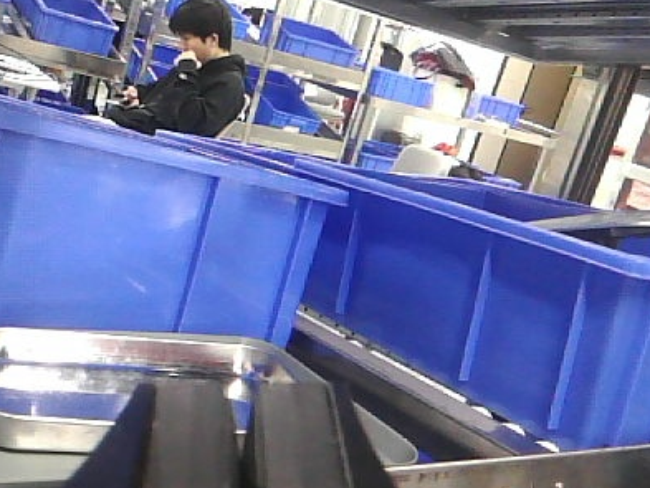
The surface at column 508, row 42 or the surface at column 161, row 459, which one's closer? surface at column 161, row 459
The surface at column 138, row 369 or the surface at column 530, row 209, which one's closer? surface at column 138, row 369
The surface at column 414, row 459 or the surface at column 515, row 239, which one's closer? surface at column 414, row 459
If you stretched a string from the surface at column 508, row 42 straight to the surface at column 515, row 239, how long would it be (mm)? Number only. 1077
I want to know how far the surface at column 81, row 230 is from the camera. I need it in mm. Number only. 642
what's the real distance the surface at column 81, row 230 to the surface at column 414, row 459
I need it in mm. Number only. 307
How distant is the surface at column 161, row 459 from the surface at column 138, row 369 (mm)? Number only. 560
